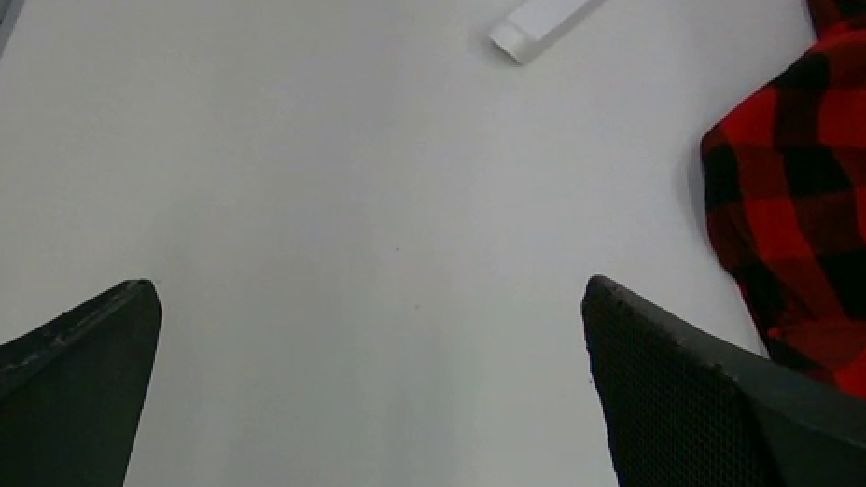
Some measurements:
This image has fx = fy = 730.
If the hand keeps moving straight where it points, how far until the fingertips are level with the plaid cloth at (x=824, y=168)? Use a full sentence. Only counting the approach direction, the plaid cloth at (x=824, y=168) is forward of the fingertip plane by 24.2 centimeters.
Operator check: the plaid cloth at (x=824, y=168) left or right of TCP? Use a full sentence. For alignment with the plaid cloth at (x=824, y=168), the direction of travel is right.
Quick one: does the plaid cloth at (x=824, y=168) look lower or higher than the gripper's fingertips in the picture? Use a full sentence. The plaid cloth at (x=824, y=168) is higher in the picture.
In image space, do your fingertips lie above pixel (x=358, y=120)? No.
